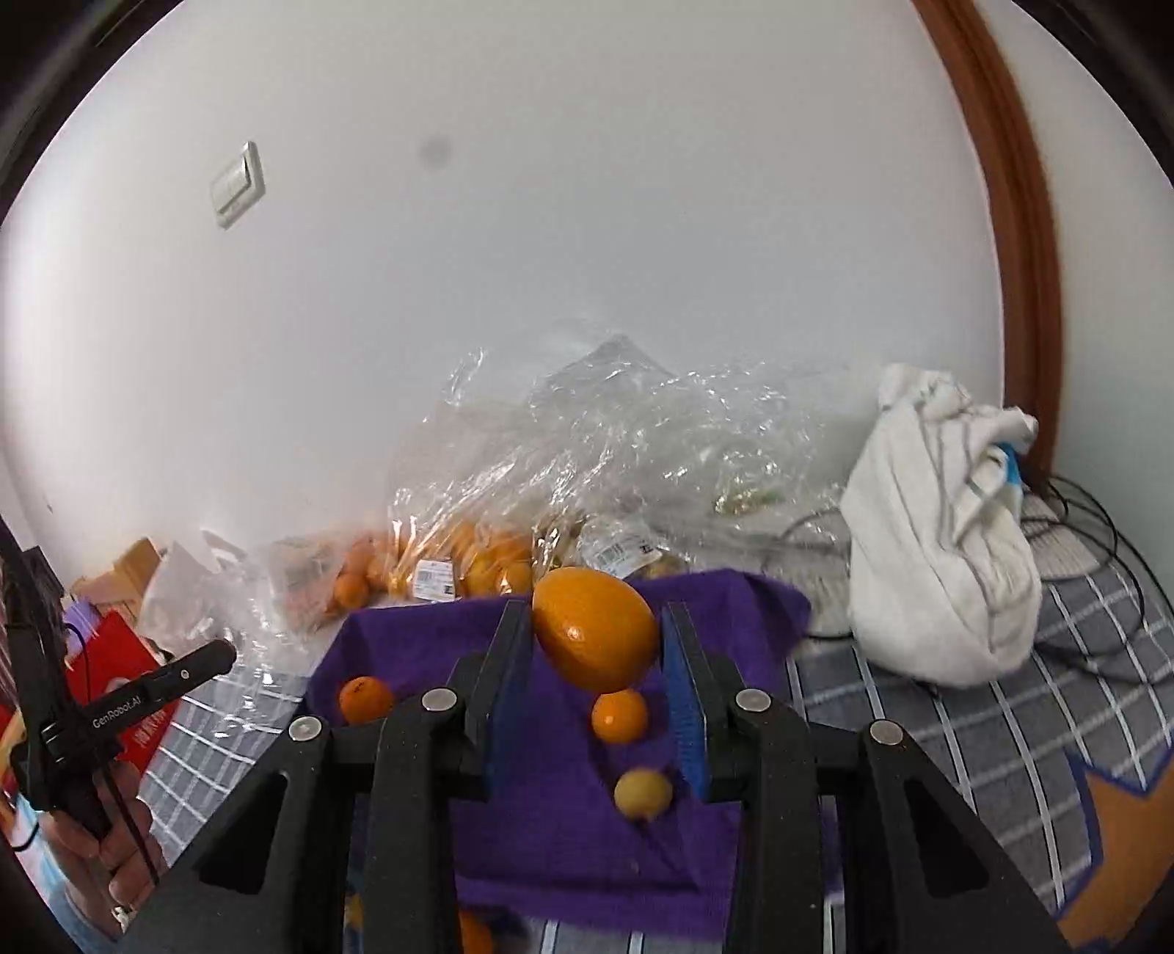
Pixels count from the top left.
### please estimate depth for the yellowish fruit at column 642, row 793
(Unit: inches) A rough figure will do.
7 in

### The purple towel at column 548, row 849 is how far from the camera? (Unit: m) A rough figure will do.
0.18 m

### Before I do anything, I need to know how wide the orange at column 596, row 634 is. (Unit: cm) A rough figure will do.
3 cm

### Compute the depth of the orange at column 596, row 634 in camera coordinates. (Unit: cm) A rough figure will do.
11 cm

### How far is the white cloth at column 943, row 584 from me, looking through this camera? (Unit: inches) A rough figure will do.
7 in

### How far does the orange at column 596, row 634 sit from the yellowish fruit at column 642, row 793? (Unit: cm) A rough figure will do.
13 cm

